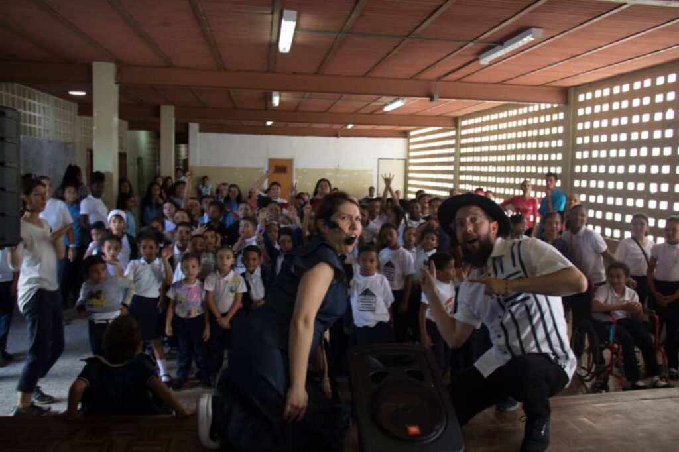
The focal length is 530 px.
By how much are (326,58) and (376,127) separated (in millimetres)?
12996

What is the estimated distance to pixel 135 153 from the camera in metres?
21.6

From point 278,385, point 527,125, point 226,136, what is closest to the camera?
point 278,385

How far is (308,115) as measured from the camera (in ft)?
53.2

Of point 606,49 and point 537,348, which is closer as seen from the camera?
point 537,348

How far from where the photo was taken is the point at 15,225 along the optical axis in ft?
9.53

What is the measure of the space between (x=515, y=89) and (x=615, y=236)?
343 cm

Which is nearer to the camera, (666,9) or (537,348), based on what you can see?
(537,348)

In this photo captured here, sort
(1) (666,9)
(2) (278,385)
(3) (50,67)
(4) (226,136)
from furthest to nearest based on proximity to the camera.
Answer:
(4) (226,136) > (3) (50,67) > (1) (666,9) > (2) (278,385)

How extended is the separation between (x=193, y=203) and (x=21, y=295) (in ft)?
13.6

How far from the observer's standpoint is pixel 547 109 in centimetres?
1134

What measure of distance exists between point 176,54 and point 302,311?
7.02 metres

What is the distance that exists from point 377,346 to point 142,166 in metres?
22.1

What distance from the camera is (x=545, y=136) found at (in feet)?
37.6

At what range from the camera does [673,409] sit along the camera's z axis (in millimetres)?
3033

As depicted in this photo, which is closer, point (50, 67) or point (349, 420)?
point (349, 420)

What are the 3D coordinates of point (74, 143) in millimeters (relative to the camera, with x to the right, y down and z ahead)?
(-7039, -2194, 14125)

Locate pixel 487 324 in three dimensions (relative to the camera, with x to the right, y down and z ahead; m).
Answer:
(0.80, 0.53, 2.87)

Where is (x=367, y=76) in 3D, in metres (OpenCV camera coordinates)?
(0.52, -2.74, 9.73)

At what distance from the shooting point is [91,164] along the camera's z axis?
51.8ft

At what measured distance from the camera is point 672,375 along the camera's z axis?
5070 mm

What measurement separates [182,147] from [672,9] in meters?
23.5

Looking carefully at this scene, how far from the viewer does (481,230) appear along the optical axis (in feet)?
9.00
